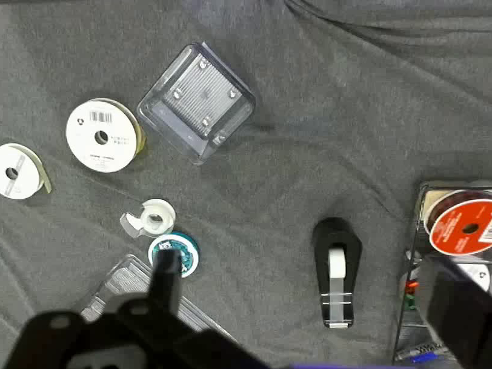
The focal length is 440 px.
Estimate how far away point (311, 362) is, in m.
0.791
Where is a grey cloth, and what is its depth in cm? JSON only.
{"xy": [287, 194], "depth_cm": 64.7}
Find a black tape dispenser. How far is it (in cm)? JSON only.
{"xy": [337, 279], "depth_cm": 61.3}
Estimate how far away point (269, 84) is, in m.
0.578
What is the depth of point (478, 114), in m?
0.565
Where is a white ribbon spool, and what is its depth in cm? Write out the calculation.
Location: (88, 136)
Edge pixels: (75, 107), (130, 162)
Size in the image = sqrt((130 - 75)^2 + (162 - 107)^2) = 78 px
Physical size: about 10.4 cm
Depth = focal length * physical size / size in the image = 440 * 10.4 / 78 = 58.7 cm
